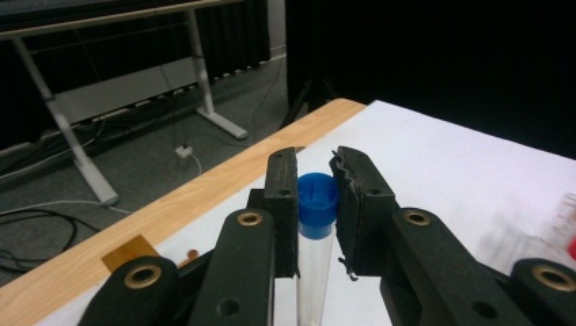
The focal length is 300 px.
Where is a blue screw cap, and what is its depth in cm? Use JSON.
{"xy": [319, 197], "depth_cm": 9.2}
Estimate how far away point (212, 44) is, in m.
2.198
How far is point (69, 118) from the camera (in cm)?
139.3
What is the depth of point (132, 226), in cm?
40.9
